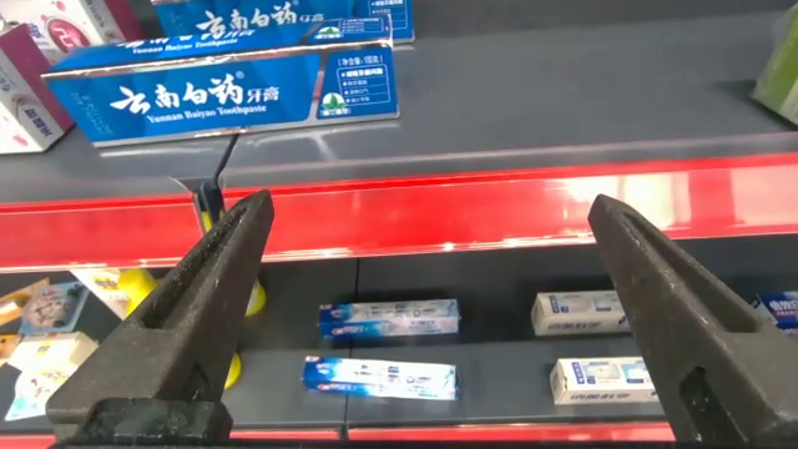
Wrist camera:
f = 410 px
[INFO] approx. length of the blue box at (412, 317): 208 mm
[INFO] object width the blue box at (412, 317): 48 mm
